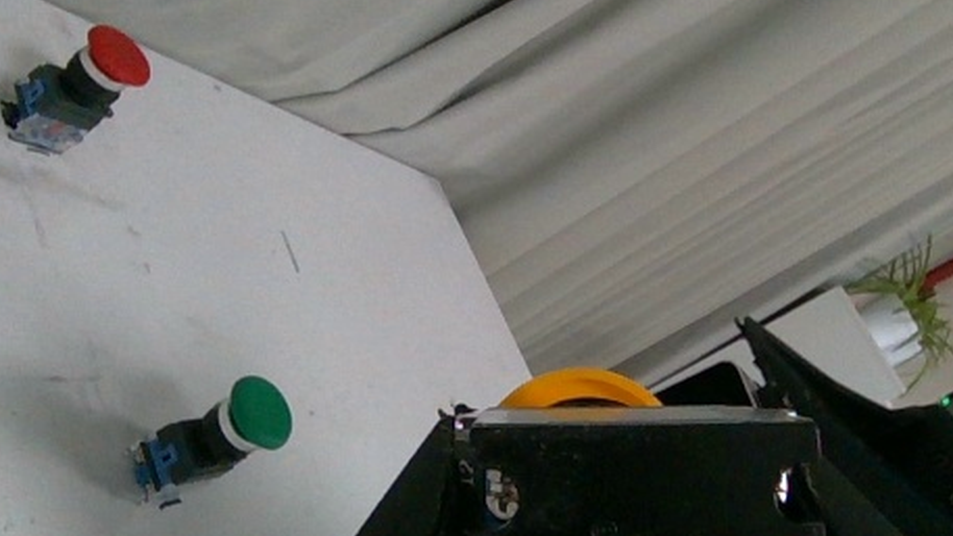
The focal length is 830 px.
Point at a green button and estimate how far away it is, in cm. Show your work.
Pixel: (263, 420)
Opposite edges: (242, 378), (277, 447)
Size in the image = √((277 − 242)² + (447 − 378)²) = 77 px
True size ≈ 3.7 cm
Distance = focal length × true size ÷ size in the image = 830 × 3.7 ÷ 77 = 39.9 cm
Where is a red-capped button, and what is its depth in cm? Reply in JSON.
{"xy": [113, 51], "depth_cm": 44.8}
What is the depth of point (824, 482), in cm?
8.6
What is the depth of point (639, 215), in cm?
123.4
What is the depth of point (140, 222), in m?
0.511
